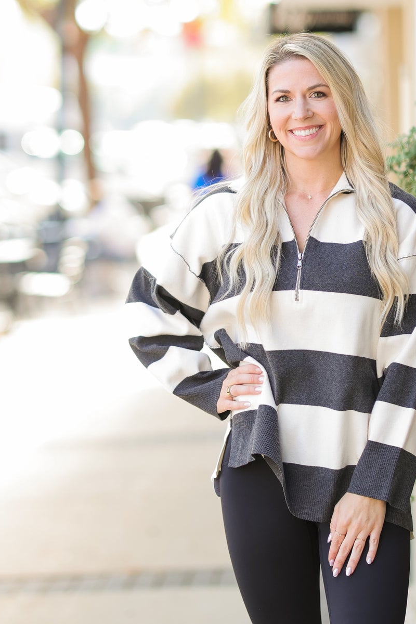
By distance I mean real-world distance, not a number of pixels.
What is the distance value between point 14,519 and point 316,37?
417 cm

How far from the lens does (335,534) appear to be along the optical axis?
246 centimetres

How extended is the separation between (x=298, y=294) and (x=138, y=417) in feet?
19.8

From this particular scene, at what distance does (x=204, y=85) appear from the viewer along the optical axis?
196ft

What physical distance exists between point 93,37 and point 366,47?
4923 millimetres

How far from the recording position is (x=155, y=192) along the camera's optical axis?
3008 centimetres

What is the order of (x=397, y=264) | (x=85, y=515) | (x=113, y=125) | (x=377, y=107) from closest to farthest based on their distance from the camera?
(x=397, y=264) < (x=377, y=107) < (x=85, y=515) < (x=113, y=125)

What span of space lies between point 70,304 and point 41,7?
7.69 metres

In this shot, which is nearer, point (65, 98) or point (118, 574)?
point (118, 574)

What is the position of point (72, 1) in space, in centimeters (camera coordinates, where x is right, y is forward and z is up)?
(-207, 1801, 473)

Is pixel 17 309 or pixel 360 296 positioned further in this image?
pixel 17 309

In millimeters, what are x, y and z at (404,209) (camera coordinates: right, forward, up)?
(416, 2529, 216)

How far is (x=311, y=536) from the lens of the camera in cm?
257

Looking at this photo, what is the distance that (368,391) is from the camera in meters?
2.51

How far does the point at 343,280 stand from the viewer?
8.15 ft

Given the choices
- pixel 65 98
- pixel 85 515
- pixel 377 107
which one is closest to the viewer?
pixel 377 107

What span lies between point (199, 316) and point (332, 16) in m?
8.79

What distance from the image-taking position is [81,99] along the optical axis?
19.4 meters

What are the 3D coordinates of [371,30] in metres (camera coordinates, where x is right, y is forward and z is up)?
(2.41, 17.46, 4.16)

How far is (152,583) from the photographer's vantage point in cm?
519

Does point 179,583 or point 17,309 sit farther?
point 17,309

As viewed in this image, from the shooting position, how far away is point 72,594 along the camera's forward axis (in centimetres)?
511

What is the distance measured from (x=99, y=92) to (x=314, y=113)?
60538mm
